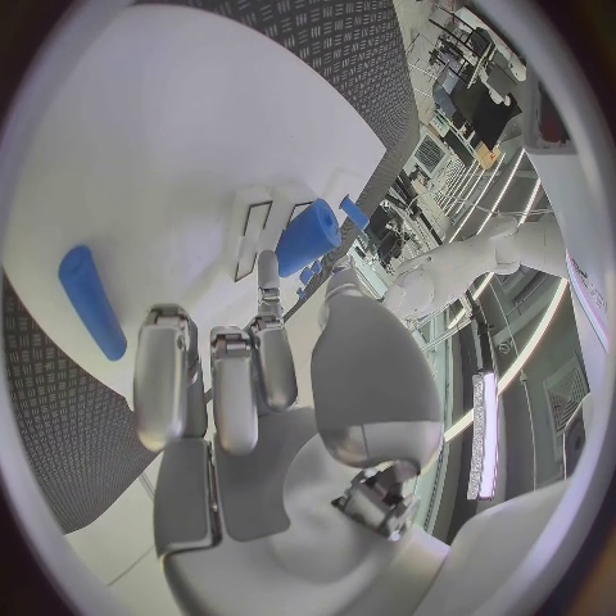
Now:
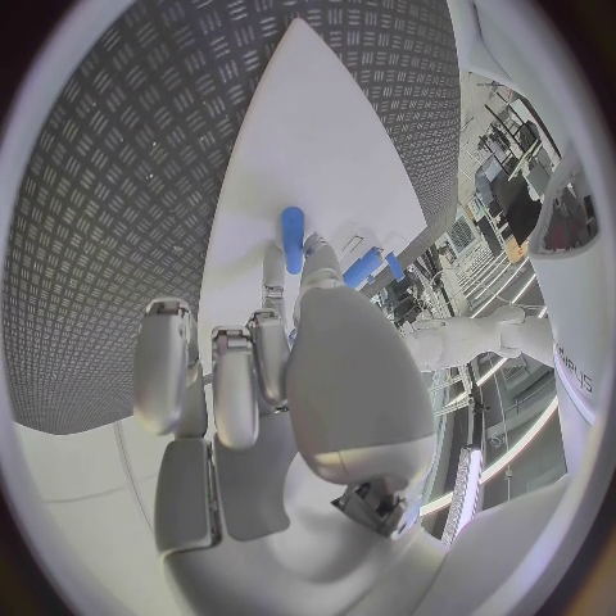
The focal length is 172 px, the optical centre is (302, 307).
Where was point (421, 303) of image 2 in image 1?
[403, 235]
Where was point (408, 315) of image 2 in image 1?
[392, 251]
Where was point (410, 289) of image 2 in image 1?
[388, 224]
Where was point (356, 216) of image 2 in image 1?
[246, 175]
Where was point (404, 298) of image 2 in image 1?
[385, 235]
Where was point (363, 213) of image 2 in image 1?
[261, 164]
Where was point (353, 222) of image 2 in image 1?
[249, 186]
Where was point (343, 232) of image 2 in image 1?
[236, 209]
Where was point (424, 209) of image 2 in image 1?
[375, 129]
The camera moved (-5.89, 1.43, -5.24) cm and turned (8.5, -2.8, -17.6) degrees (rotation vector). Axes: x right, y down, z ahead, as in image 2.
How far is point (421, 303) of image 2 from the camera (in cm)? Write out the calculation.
Match in image 1: (403, 235)
Lens distortion: too large to triangulate
Estimated depth ~ 159.1 cm
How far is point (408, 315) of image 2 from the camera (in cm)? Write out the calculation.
Match in image 1: (392, 251)
Lens distortion: too large to triangulate
Estimated depth ~ 164.2 cm
